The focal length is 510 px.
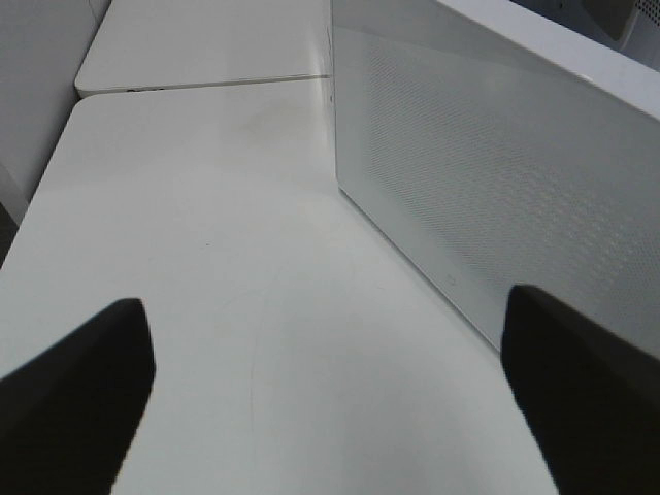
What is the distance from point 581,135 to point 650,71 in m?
0.040

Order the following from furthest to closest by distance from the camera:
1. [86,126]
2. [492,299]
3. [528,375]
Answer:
[86,126]
[492,299]
[528,375]

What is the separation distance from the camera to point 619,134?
0.800ft

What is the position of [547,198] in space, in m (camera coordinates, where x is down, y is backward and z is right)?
(-0.015, -0.300, 0.128)

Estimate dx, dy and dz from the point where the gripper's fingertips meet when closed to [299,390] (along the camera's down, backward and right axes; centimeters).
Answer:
(9.9, -28.2, -2.2)

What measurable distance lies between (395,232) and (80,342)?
1.329 ft

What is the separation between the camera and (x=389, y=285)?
1.531ft

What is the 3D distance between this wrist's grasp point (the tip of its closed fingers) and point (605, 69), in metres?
0.214

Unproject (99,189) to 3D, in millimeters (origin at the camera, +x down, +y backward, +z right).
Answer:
(-41, -583, -260)

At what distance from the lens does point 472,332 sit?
1.410 feet

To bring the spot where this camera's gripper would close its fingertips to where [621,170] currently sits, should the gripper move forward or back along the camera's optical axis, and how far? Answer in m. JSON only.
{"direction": "forward", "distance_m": 0.130}

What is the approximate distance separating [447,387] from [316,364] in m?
0.105

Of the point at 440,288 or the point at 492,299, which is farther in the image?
the point at 440,288

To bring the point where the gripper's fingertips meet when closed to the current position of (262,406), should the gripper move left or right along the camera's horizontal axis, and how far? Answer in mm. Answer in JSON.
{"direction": "left", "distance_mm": 51}

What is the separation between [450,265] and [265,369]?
17.5 centimetres

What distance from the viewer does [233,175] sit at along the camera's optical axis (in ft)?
1.916

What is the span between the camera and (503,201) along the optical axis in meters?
0.334

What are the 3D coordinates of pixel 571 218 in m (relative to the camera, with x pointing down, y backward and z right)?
(-0.004, -0.290, 0.138)

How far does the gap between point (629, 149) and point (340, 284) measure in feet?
0.914

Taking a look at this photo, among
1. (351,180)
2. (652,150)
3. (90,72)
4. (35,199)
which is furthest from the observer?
(90,72)

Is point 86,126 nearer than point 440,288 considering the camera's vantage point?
No

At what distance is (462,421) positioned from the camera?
0.380m

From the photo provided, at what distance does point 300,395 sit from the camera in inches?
15.72

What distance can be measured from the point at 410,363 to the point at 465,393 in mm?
46

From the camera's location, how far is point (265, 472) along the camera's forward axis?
1.189 feet

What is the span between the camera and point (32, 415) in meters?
0.075

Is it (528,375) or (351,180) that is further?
(351,180)
